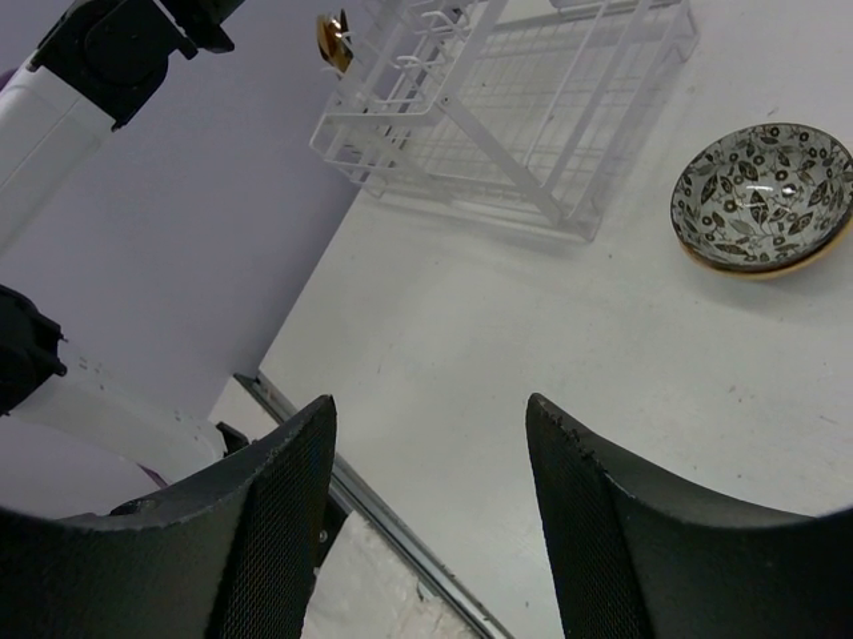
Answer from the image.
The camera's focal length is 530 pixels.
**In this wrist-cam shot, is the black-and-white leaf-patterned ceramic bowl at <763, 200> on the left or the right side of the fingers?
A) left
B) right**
B

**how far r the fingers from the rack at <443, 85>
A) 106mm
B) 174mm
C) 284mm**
C

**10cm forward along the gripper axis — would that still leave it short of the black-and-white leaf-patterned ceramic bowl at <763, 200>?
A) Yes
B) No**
A

